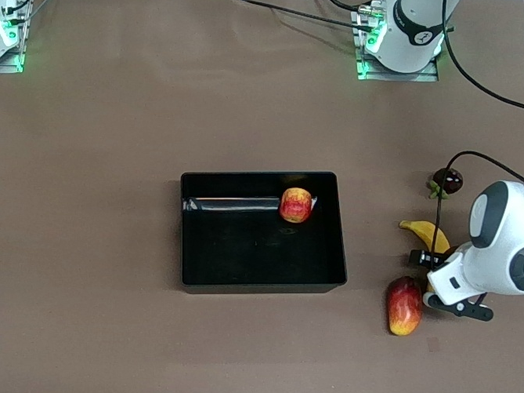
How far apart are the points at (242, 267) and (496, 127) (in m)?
0.705
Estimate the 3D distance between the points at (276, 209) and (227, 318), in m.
0.266
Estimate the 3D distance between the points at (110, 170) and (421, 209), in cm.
70.3
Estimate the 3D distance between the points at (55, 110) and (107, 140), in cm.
15.3
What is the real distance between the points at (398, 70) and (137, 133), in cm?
66.1
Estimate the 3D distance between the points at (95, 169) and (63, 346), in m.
0.404
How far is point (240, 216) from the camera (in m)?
1.132
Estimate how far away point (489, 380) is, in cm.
102.3
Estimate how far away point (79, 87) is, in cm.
124.5
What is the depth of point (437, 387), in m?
1.017
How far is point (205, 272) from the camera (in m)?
1.093
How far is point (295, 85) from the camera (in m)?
1.242
